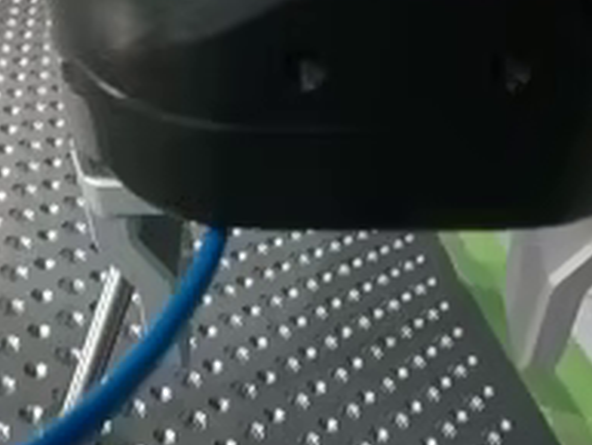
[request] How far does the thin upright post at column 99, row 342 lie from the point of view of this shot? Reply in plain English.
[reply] The image puts the thin upright post at column 99, row 342 at a depth of 0.240 m.
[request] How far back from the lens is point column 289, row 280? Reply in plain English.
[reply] The z-distance from the camera to point column 289, row 280 is 0.390 m.
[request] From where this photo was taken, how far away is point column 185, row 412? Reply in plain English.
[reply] Seen from the camera, point column 185, row 412 lies at a depth of 0.292 m.
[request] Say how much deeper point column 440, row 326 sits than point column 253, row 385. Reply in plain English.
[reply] The offset in depth of point column 440, row 326 relative to point column 253, row 385 is 0.089 m.
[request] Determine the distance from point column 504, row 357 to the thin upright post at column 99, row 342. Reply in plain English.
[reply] The vector from point column 504, row 357 to the thin upright post at column 99, row 342 has a length of 0.220 m.
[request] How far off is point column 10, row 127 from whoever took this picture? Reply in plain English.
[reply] Point column 10, row 127 appears at a camera distance of 0.414 m.
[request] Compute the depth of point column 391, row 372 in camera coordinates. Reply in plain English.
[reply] In camera coordinates, point column 391, row 372 has a depth of 0.358 m.
